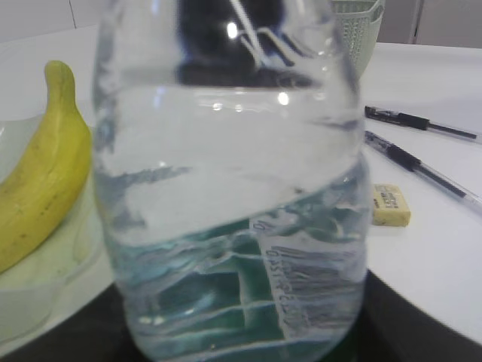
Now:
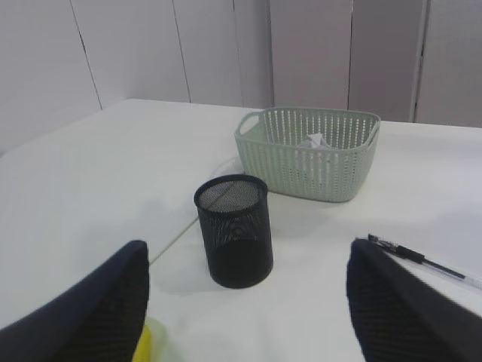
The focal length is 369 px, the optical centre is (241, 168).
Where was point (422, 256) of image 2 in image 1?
[427, 120]
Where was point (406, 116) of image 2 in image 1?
hidden
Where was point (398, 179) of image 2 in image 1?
[395, 72]
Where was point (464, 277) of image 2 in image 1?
[474, 137]
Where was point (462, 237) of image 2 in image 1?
[468, 111]
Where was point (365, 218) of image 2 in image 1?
[360, 96]
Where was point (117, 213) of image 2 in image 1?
hidden
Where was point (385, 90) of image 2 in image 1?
hidden
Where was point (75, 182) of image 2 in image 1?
[27, 61]
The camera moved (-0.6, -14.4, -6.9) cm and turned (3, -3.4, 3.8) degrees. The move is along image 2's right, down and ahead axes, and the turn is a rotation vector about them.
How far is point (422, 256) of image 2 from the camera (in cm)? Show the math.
Same point in image 1: (427, 120)
Lens distortion: small
With the camera's turn undone = (427, 120) rotated by (-3, 3.4, -3.8) degrees = (451, 125)
Shift in y = 125 - 256 = -131 px
Pixels from centre = 125 - 168 = -43 px
Depth = (focal length * move down - pixels from centre * move ahead) / shift = (369 * (-14.4) - (-43) * (-6.9)) / (-131) = (-5313.6 - 296.7) / (-131) = -5610.3 / (-131) = 42.8 cm
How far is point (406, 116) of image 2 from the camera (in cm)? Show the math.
Same point in image 1: hidden, so can't triangulate
Depth by eye ≈ 173.6 cm
